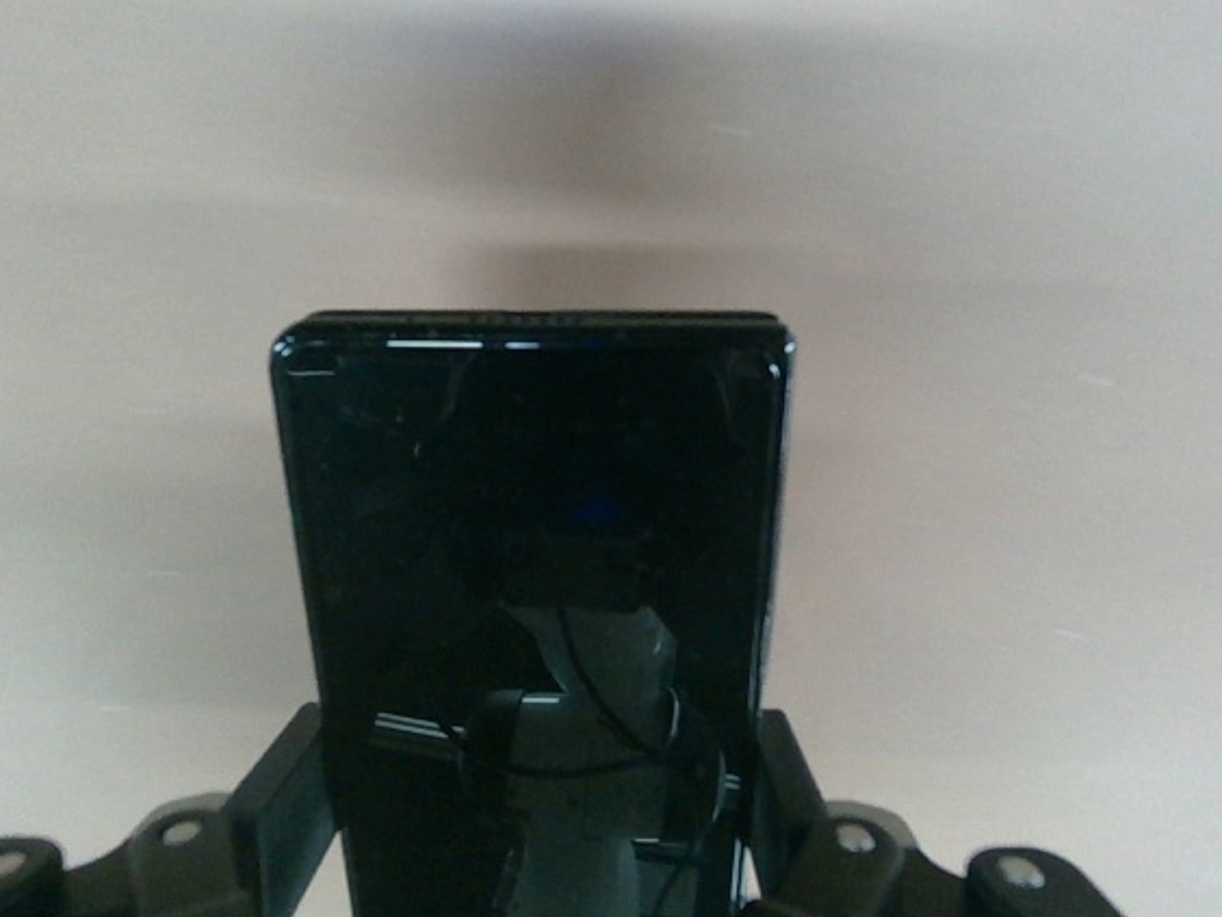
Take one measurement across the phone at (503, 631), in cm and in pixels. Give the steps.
Physical span ≈ 6.8 cm
Endpoints: (310, 631), (765, 631)
Span in pixels = 765 - 310 = 455 px
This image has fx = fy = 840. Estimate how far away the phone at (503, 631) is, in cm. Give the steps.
Depth = focal length · physical span / span in pixels = 840 · 6.8 / 455 = 12.6 cm
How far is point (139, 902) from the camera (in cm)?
9.9
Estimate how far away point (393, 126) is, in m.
0.187
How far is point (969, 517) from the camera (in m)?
0.236
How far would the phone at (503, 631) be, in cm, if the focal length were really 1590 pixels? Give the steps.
Depth = focal length · physical span / span in pixels = 1590 · 6.8 / 455 = 23.8 cm
